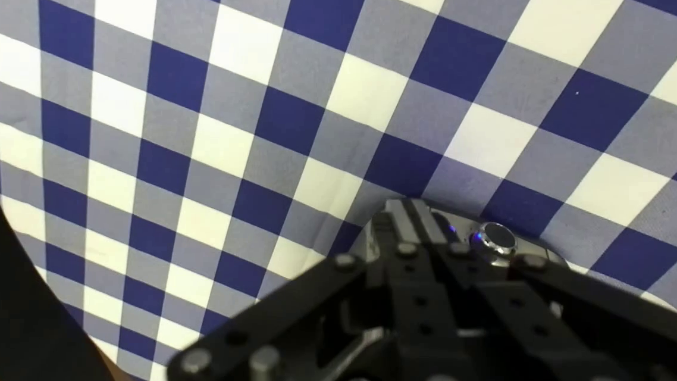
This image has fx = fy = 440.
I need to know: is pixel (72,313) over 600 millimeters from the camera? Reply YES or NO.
NO
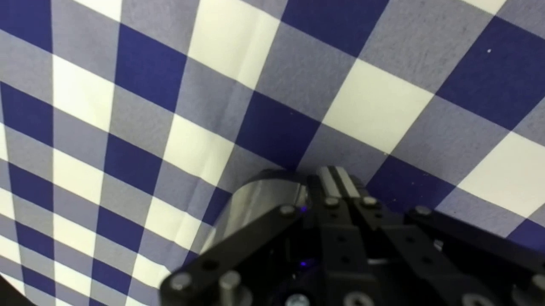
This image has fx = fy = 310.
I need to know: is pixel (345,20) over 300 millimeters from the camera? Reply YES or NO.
NO
